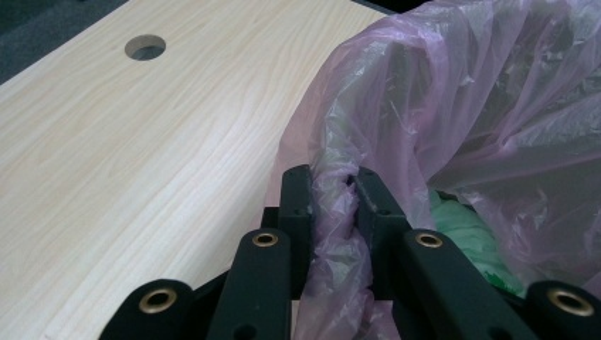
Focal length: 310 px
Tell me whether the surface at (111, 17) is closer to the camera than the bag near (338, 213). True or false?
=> False
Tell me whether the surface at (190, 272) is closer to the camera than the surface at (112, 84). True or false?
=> True
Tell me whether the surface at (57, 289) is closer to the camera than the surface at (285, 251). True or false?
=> False
